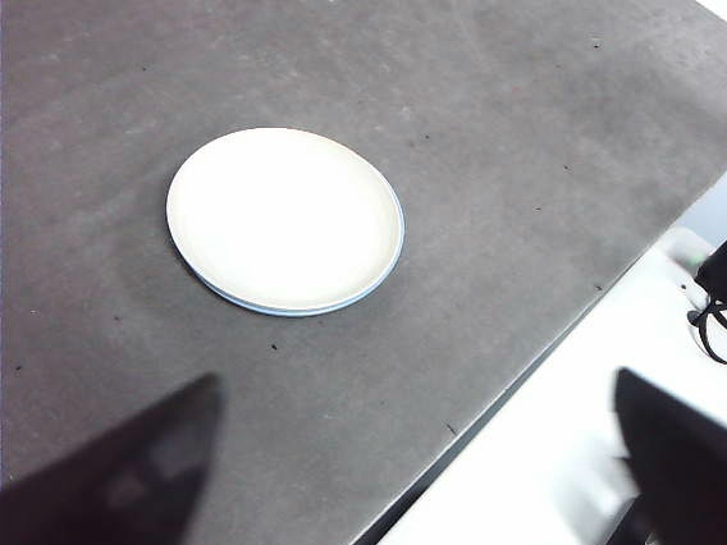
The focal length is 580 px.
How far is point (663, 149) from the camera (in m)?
0.734
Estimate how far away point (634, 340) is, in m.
0.552
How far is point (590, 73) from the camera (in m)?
0.790
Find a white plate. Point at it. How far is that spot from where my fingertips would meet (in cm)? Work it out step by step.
Where the fingertips would meet: at (423, 385), depth ~ 12.3 cm
White plate: at (286, 220), depth ~ 53.5 cm
Ahead = object depth - fingertip depth = 53.5 - 12.3 = 41.2 cm
Right of the fingertips ~ -12.4 cm
Down from the fingertips ~ -5.3 cm
Distance = sqrt(ahead**2 + right**2 + down**2) = sqrt(41.2**2 + (-12.4)**2 + (-5.3)**2) = 43.4 cm
